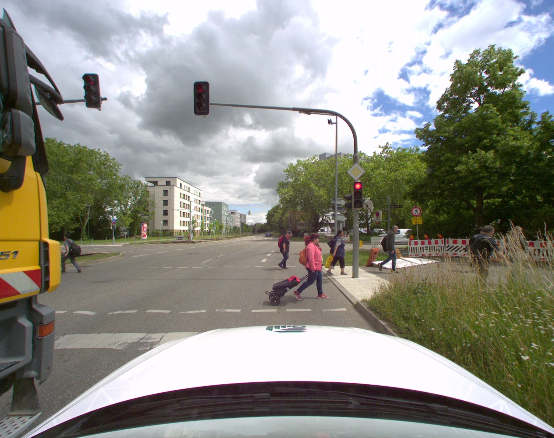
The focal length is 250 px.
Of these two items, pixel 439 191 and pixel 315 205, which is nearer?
pixel 439 191

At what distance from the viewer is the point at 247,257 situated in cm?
1486

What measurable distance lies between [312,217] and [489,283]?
43083mm

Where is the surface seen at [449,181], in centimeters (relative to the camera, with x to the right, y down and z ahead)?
(1009, -217, 1427)

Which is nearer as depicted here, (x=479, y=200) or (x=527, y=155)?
(x=527, y=155)

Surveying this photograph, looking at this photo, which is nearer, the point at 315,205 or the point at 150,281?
the point at 150,281

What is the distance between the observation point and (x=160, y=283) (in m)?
7.64

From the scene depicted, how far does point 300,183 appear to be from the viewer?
42.6 m

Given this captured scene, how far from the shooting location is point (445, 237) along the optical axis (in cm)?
1691

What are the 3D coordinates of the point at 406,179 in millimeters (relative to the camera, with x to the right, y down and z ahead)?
(9967, -2989, 18854)

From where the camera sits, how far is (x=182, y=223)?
7867cm

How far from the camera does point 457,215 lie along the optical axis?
18389 mm

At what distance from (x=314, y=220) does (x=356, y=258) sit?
4091cm

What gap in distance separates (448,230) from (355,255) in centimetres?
784

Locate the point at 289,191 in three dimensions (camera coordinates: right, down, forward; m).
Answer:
(2.04, -4.64, 42.35)

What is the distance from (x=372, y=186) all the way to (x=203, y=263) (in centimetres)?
2830

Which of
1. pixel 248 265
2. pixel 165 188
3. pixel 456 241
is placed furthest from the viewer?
pixel 165 188

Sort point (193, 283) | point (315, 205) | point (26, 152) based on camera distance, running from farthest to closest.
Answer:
1. point (315, 205)
2. point (193, 283)
3. point (26, 152)

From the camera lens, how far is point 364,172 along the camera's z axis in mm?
7712

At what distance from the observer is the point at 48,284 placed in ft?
5.92

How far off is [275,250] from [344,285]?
13.5 metres

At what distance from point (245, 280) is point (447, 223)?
1631cm

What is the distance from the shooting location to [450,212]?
1886 centimetres
